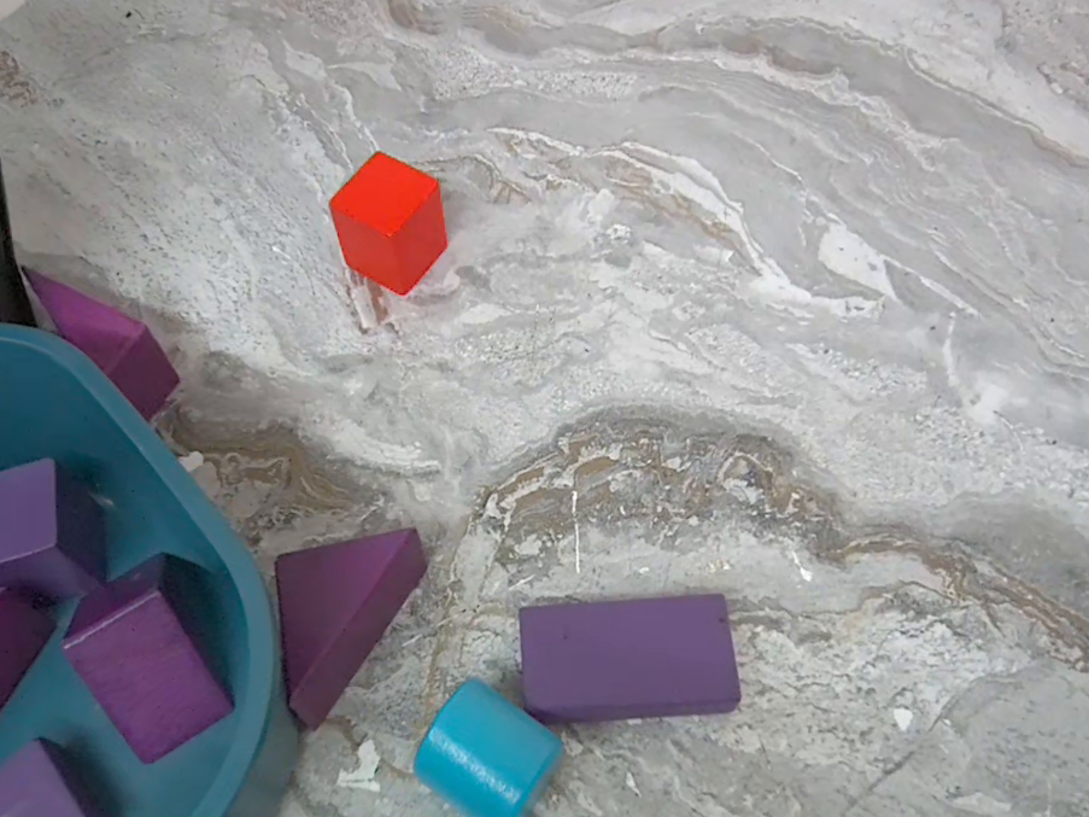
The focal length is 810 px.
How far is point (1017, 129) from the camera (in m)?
0.330
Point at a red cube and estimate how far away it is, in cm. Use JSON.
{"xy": [387, 203], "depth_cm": 29.2}
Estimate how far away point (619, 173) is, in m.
0.334
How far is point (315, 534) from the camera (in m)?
0.270
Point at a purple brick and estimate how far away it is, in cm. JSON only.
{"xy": [644, 655], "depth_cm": 23.0}
